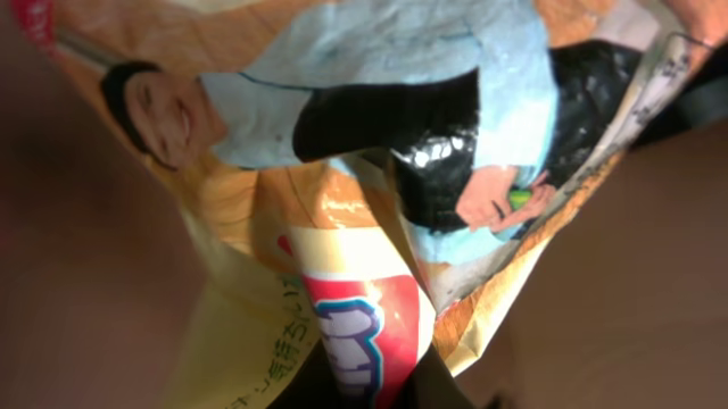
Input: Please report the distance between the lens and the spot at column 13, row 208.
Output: 31.4 centimeters.
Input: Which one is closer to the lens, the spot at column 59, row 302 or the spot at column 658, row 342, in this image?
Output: The spot at column 59, row 302.
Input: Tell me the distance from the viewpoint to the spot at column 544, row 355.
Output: 95.9 centimeters.
